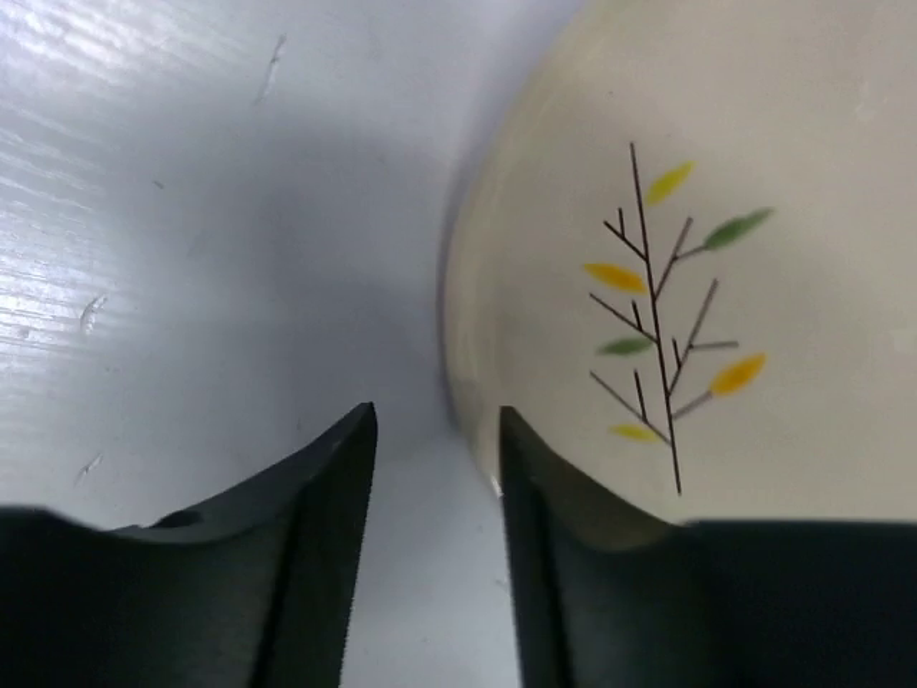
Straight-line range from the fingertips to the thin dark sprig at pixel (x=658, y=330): 7.3 cm.
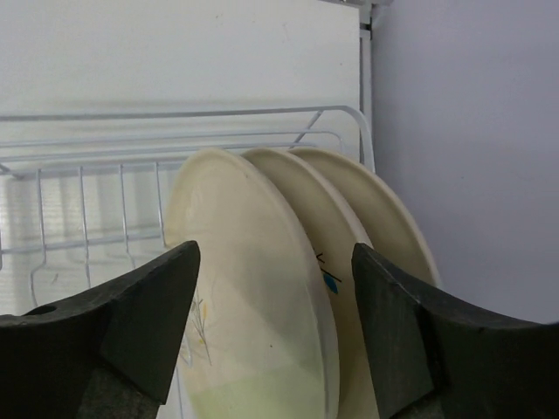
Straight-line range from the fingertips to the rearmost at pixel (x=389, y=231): 6.3 cm.
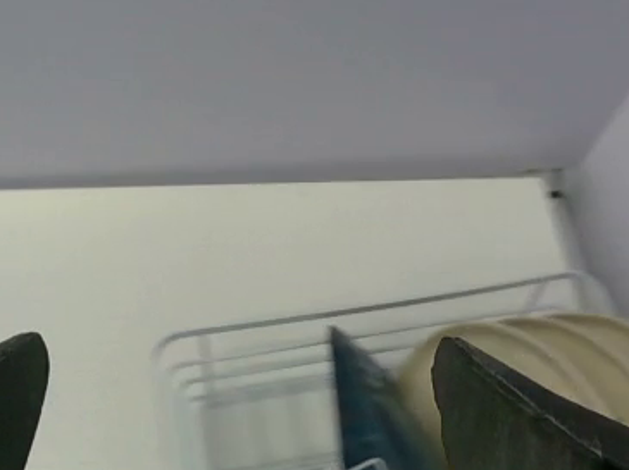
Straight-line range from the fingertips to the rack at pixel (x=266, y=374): 38.9 cm.
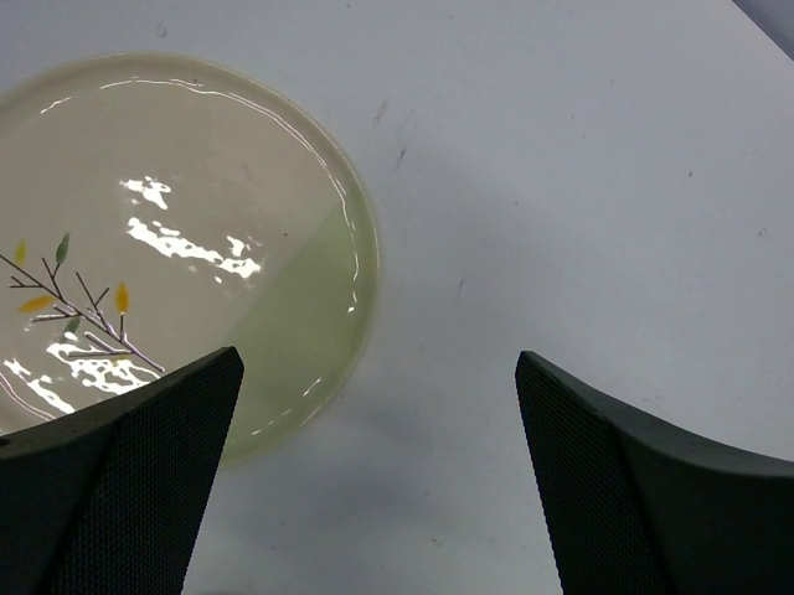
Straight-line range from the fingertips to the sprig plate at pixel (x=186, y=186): 16.6 cm.
